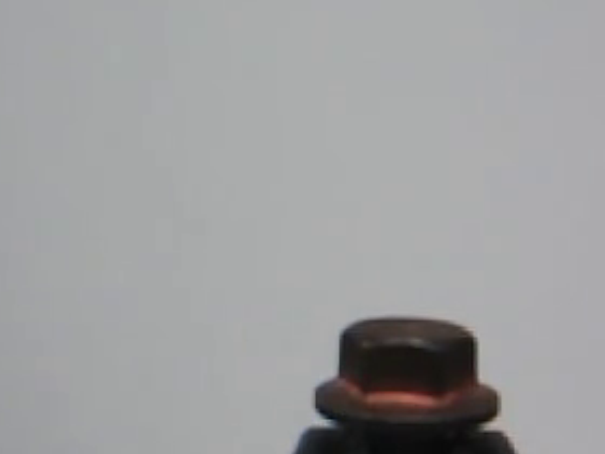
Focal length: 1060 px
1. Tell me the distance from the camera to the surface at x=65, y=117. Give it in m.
0.834 meters.
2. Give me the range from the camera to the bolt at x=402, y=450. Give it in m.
0.105 meters.
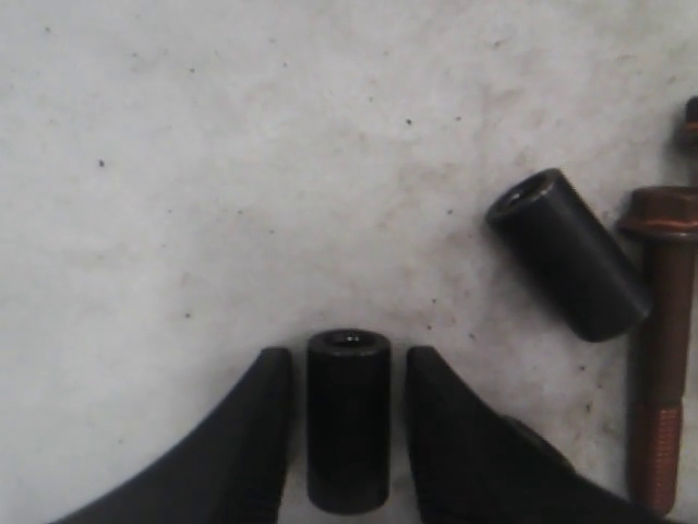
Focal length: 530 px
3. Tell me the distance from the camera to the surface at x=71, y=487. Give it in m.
0.123 meters.
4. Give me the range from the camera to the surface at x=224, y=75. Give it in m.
0.114 meters.
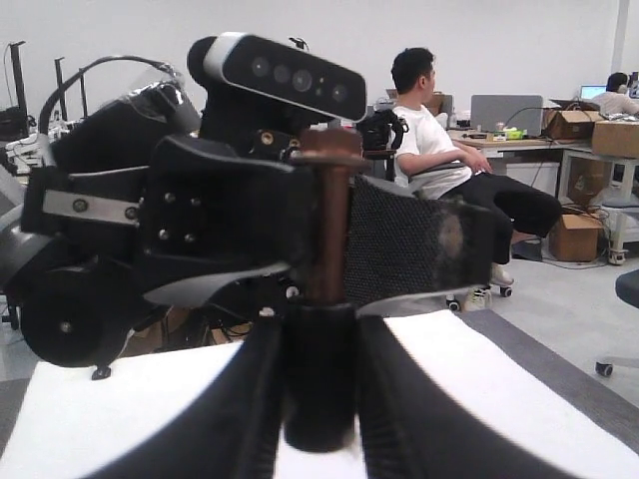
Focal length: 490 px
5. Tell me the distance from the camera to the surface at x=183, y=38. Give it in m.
4.028 meters.
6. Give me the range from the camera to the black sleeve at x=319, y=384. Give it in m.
0.106 meters.
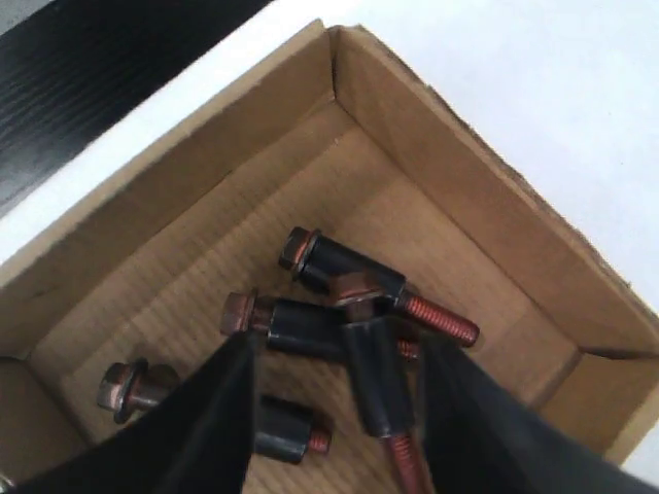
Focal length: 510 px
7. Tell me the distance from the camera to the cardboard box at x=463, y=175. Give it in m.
0.164 meters.
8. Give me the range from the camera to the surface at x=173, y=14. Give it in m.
0.202 meters.
